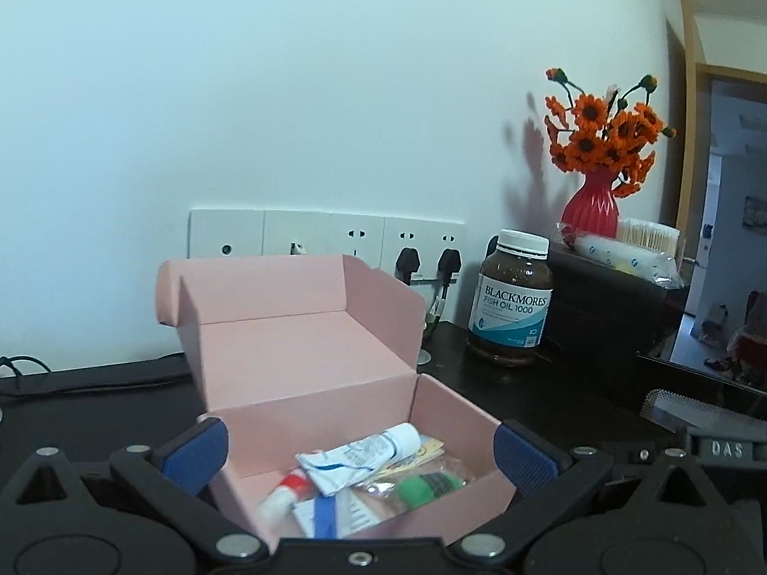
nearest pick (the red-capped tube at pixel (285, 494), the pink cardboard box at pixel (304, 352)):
red-capped tube
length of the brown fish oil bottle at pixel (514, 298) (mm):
164
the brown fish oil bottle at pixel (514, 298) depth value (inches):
18.7
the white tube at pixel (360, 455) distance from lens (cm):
27.2
